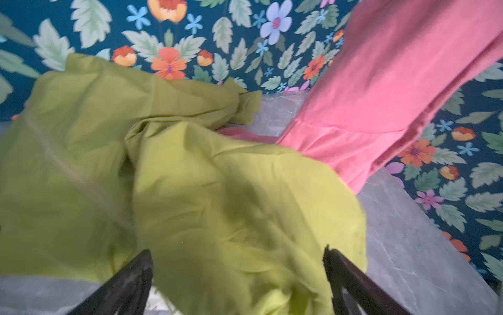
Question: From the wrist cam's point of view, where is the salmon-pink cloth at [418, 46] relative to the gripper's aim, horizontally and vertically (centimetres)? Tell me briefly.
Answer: I'd say 11.5 cm to the right and 9.8 cm up.

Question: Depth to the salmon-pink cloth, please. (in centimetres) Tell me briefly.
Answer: Roughly 11.3 cm from the viewpoint.

